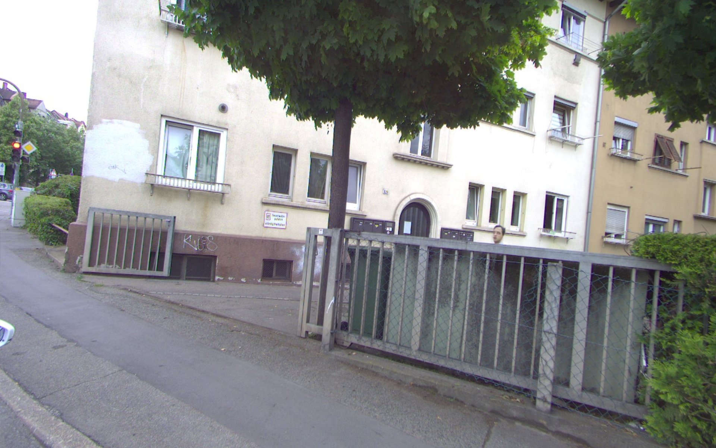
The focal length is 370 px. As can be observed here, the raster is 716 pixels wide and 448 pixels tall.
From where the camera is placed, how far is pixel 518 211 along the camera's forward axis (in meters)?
11.5

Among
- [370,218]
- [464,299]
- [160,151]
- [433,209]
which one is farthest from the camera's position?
[433,209]

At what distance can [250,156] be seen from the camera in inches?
305

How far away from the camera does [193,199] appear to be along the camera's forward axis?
731cm

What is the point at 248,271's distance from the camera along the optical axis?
25.2ft

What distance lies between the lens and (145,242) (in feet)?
22.6

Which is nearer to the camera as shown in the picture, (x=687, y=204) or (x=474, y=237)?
(x=474, y=237)

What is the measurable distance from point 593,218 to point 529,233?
3.01m

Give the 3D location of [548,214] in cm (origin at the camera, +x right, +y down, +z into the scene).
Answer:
(673, -66, 1310)

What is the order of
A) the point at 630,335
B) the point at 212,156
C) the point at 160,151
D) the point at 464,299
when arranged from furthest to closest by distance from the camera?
the point at 212,156 → the point at 160,151 → the point at 464,299 → the point at 630,335

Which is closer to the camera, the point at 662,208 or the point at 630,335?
the point at 630,335

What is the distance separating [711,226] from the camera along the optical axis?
1511cm

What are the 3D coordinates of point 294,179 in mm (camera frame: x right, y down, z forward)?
(-1465, -1166, 8245)

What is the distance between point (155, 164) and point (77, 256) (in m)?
2.04

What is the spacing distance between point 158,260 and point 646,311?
292 inches

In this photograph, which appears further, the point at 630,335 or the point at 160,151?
the point at 160,151

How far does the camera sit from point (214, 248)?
740 cm

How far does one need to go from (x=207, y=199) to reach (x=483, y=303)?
602cm

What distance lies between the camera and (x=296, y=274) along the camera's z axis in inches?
321

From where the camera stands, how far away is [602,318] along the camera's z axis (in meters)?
2.85

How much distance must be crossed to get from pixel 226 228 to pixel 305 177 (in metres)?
2.00

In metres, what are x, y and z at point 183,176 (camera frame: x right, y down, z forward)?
(-3.52, -1.11, 7.34)

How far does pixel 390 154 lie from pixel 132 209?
569cm
